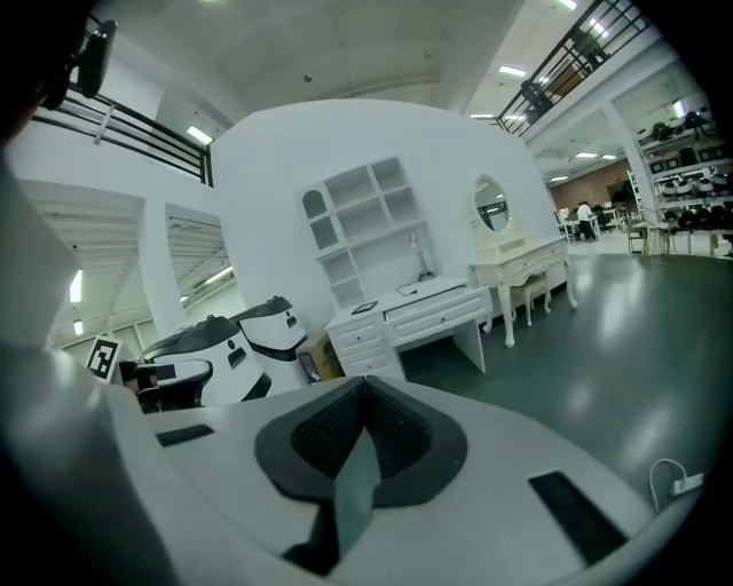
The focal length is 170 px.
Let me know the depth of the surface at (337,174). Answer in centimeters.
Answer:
130.1 centimeters
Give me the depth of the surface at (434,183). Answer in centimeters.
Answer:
146.0 centimeters
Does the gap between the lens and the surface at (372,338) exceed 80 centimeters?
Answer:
yes
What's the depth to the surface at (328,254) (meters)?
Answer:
1.399 meters
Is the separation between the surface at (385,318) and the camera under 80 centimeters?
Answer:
no
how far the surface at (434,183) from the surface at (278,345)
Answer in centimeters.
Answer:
198.3 centimeters
